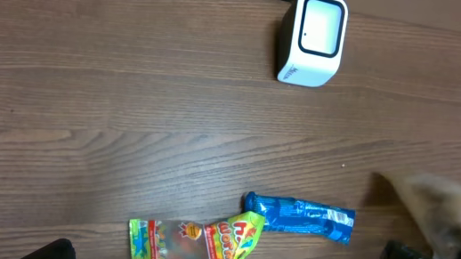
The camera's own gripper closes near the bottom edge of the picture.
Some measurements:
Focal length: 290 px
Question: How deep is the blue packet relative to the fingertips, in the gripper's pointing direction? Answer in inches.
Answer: 10.5 inches

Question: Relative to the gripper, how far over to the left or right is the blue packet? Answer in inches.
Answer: 4.2 inches to the right

